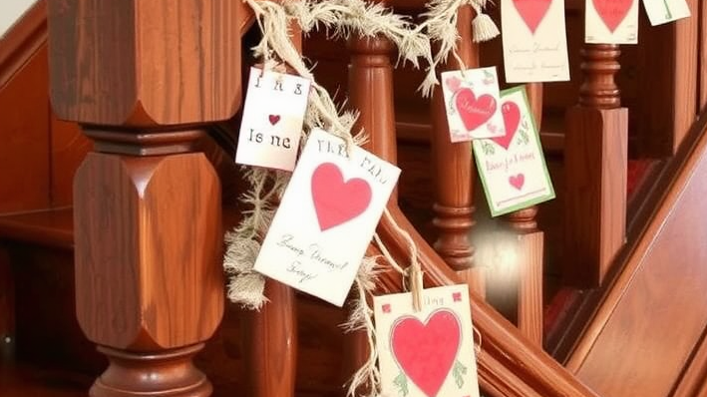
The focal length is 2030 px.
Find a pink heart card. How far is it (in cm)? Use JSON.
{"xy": [326, 218], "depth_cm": 157.1}
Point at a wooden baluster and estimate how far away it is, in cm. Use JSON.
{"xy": [599, 60], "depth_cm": 191.1}
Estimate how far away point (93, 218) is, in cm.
151.1
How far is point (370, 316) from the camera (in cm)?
162.9
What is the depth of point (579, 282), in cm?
194.5
